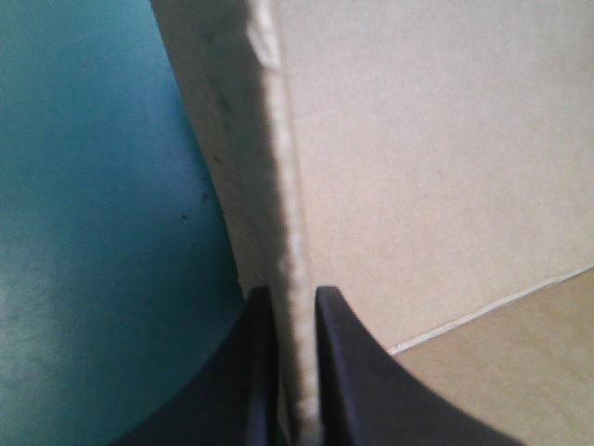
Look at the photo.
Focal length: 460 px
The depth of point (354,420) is 6.3 centimetres.
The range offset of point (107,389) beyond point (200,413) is 14.1 centimetres.
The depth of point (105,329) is 20.9 centimetres.
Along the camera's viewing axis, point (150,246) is 21.4 centimetres out.
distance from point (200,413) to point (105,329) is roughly 16.2 centimetres
